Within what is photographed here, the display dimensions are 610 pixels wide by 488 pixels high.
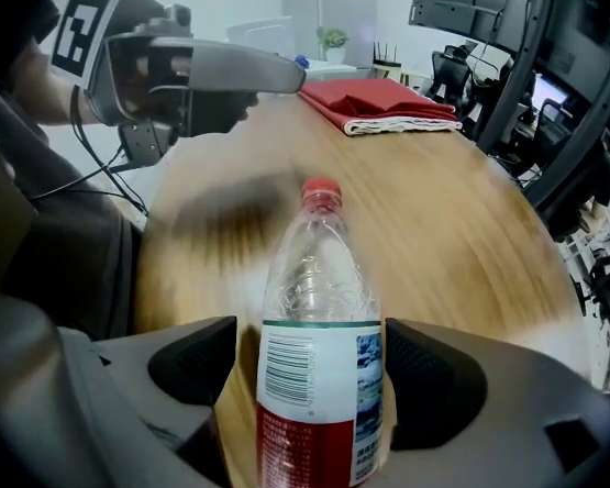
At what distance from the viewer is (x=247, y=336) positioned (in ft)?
0.382

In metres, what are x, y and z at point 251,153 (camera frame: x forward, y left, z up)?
(0.236, 0.086, 0.142)

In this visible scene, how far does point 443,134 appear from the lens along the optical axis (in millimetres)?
243

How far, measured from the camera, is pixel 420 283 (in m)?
0.124

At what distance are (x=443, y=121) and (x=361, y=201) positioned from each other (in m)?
0.332

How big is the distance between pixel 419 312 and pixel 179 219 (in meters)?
0.274

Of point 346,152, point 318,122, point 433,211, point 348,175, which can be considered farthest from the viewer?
point 318,122

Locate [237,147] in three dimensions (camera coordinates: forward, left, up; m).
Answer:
(0.251, 0.116, 0.164)

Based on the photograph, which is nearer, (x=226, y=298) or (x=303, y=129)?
(x=226, y=298)

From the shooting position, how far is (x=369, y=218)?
160 millimetres

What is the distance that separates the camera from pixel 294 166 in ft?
0.683

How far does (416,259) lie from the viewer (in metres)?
0.134

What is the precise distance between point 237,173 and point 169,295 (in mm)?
173

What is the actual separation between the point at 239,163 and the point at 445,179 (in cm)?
30.3

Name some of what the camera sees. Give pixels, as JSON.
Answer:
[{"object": "water bottle", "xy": [318, 276]}, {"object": "smooth printed label", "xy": [323, 419]}, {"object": "red plastic cap", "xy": [323, 186]}]

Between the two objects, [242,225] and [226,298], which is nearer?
[226,298]

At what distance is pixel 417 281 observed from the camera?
0.125 metres

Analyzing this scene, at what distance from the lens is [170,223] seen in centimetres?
18.1
